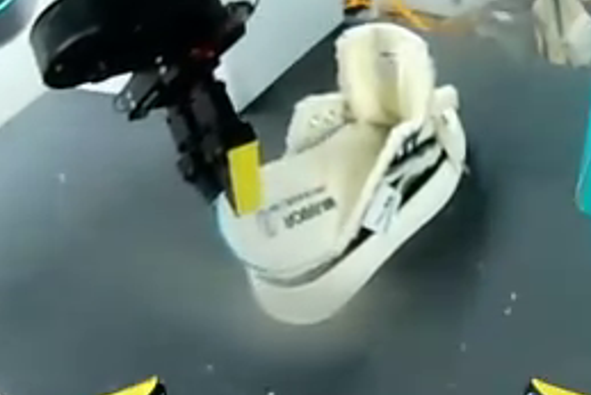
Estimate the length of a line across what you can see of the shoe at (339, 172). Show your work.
Real span ≈ 12.3 cm
Opposite edges: (288, 135), (417, 229)
Apparent span = √((417 − 288)² + (229 − 135)²) = 160 px
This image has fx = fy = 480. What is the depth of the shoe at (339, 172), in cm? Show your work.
Distance from the camera = focal length × real span ÷ apparent span = 480 × 12.3 ÷ 160 = 36.9 cm
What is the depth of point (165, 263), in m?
0.385
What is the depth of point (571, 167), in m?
0.441
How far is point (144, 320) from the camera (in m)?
0.345
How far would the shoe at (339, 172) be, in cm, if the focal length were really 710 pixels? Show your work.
Distance from the camera = focal length × real span ÷ apparent span = 710 × 12.3 ÷ 160 = 54.6 cm
